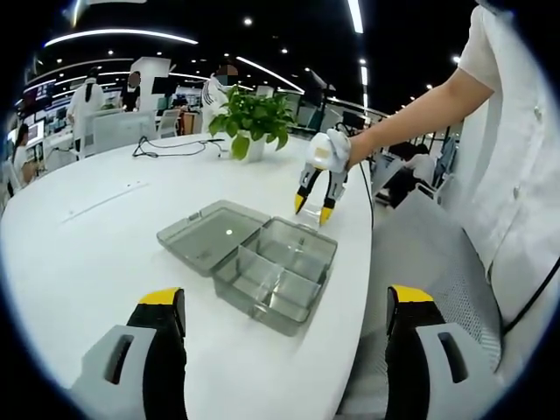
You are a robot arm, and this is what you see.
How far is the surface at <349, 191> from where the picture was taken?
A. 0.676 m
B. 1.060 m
A
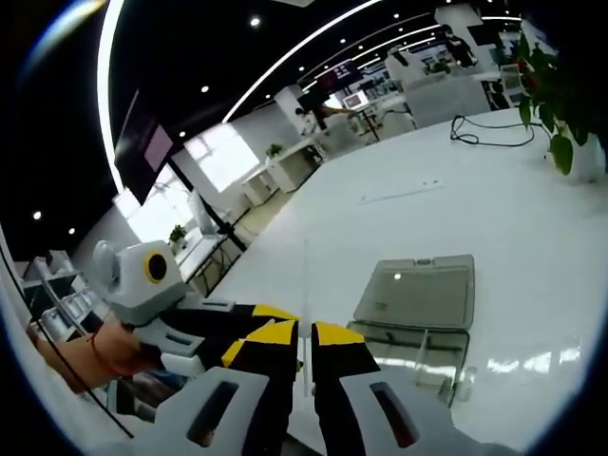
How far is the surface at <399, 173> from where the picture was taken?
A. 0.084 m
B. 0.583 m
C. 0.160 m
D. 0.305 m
B
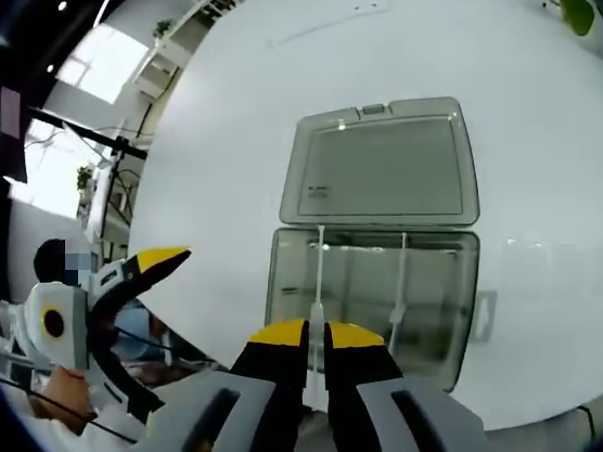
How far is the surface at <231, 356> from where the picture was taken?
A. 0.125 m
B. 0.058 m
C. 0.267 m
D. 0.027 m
C
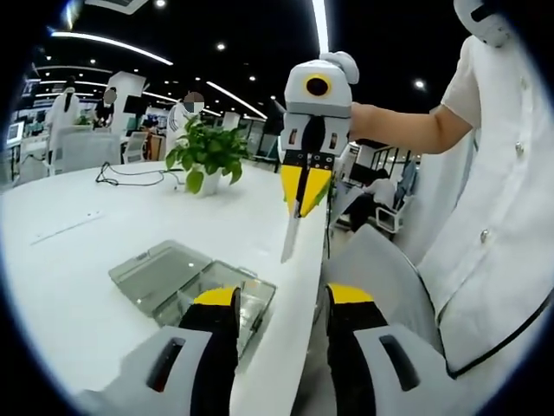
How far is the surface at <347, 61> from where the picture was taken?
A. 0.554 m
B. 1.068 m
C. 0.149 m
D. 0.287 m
C
